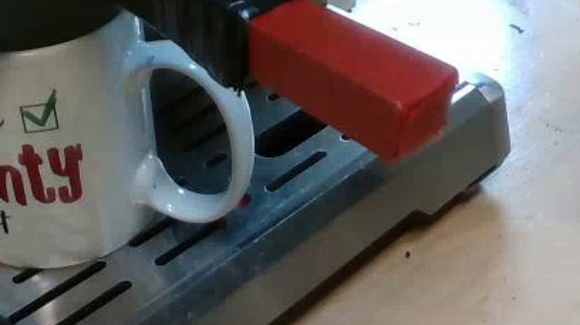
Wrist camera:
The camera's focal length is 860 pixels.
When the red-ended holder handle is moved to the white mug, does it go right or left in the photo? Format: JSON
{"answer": "left"}

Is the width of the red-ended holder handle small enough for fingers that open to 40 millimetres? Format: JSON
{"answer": true}

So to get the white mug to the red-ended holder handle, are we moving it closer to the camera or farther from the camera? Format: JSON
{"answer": "closer"}

